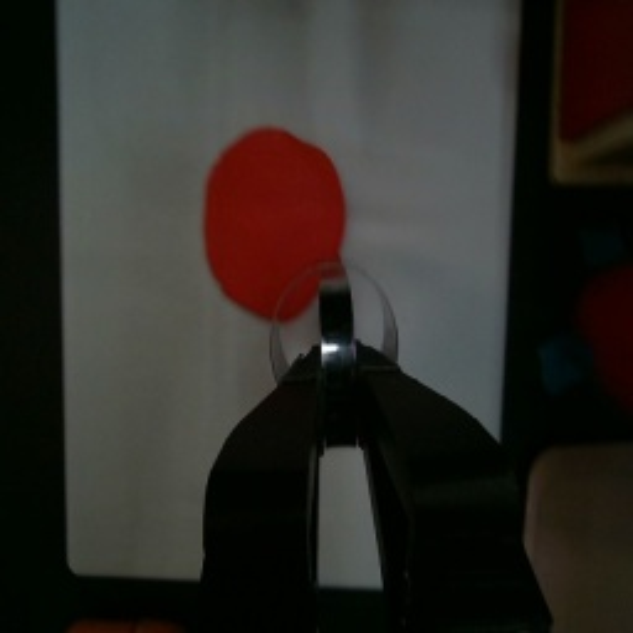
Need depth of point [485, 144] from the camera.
0.231 m
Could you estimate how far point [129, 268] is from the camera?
0.235 m
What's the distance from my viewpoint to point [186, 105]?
0.232 m
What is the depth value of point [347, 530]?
0.245 m
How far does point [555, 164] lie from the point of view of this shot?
0.237 m
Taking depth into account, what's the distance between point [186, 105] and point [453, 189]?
0.165 m
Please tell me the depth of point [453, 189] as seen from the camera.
0.231 m
